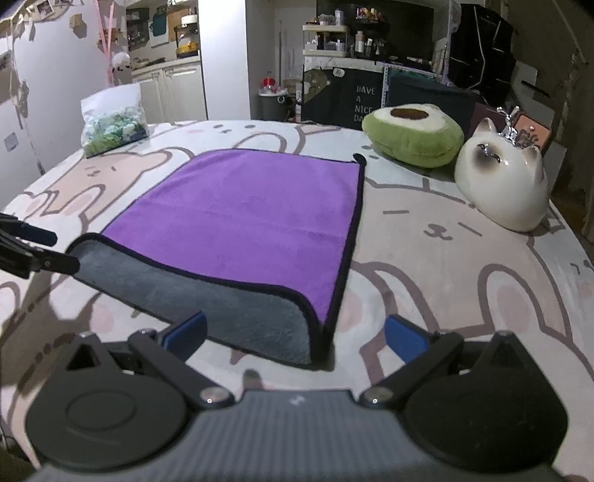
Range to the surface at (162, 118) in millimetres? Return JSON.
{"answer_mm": 2301}
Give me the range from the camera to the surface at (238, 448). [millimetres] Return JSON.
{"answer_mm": 40}
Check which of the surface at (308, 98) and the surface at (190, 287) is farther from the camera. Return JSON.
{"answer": "surface at (308, 98)"}
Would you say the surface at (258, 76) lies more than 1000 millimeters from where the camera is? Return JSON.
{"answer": true}
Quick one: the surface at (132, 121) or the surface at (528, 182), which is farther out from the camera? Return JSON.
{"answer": "surface at (132, 121)"}
